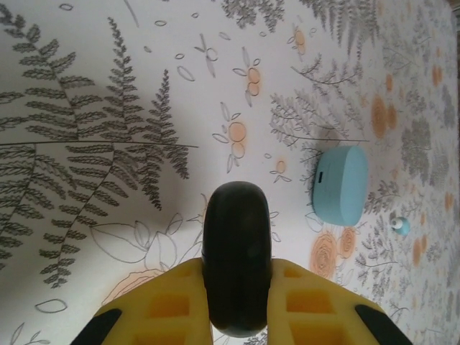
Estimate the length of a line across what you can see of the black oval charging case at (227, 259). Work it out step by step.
True size ≈ 1.8 cm
Opposite edges: (203, 259), (271, 259)
Size in the image = 271 − 203 = 68 px
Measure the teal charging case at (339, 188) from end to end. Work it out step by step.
True size ≈ 5.6 cm
Opposite edges: (335, 224), (344, 145)
Size in the image = √((344 − 335)² + (224 − 145)²) = 80 px
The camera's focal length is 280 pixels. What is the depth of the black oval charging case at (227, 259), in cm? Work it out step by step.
Depth = focal length × true size ÷ size in the image = 280 × 1.8 ÷ 68 = 7.4 cm
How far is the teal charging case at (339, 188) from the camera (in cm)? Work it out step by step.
Depth = focal length × true size ÷ size in the image = 280 × 5.6 ÷ 80 = 19.6 cm
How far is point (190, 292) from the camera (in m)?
0.07
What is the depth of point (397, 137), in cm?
33.8
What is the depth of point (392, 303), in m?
0.32
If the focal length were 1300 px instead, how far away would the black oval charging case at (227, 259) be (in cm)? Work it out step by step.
Depth = focal length × true size ÷ size in the image = 1300 × 1.8 ÷ 68 = 34.4 cm
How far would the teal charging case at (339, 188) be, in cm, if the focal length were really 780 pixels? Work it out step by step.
Depth = focal length × true size ÷ size in the image = 780 × 5.6 ÷ 80 = 54.6 cm
